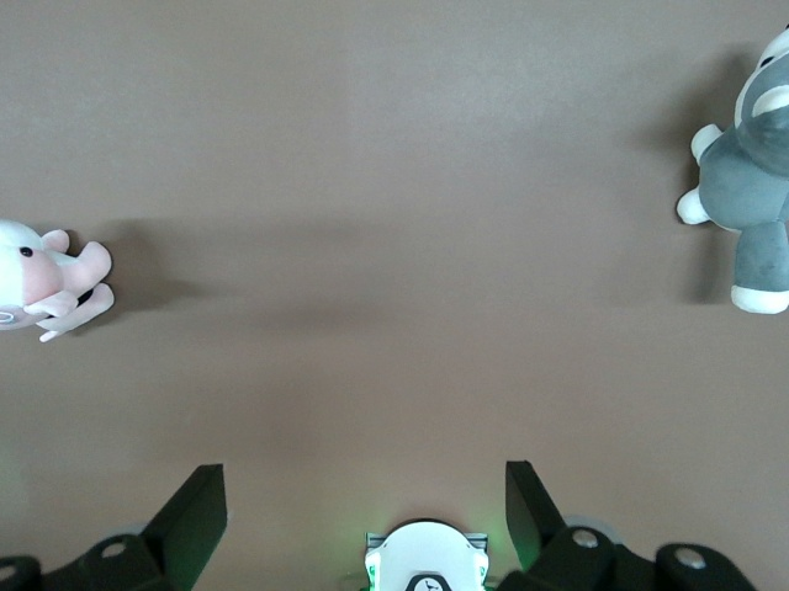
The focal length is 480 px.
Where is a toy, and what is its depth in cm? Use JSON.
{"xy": [47, 283], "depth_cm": 49.7}
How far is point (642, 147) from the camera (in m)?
0.550
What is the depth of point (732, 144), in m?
0.480
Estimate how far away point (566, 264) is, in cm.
59.4
